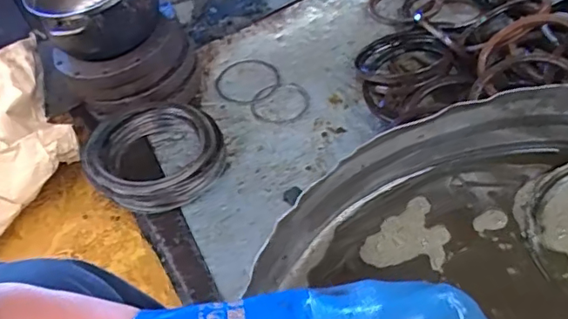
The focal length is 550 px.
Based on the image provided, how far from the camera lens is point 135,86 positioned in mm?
971

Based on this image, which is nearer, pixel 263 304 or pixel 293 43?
pixel 263 304

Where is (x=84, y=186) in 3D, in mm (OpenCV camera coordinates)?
(-362, 48, 997)

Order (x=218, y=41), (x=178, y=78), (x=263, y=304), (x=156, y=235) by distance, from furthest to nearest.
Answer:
1. (x=218, y=41)
2. (x=178, y=78)
3. (x=156, y=235)
4. (x=263, y=304)

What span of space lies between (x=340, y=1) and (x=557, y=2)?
0.440m

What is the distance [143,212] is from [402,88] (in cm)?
51.9

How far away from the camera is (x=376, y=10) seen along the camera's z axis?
1.221 m

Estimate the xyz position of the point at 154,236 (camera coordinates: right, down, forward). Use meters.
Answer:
(-0.209, 0.124, 0.886)

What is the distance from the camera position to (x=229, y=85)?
3.628ft

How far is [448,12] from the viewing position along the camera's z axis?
1.233m

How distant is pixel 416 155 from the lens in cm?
55.4

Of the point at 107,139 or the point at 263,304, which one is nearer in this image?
the point at 263,304

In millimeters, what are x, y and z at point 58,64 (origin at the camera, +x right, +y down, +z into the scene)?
(-399, -167, 970)

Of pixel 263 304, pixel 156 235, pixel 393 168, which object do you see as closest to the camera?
pixel 263 304

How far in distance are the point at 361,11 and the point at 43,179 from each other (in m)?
0.746

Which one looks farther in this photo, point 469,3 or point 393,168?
point 469,3

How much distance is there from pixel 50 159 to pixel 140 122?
0.537 ft

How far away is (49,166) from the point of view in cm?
93.8

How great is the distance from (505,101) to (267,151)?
0.520 m

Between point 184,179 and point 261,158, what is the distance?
16.7 centimetres

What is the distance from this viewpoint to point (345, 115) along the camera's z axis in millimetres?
1051

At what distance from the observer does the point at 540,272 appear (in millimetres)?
501

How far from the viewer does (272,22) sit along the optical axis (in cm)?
120.8
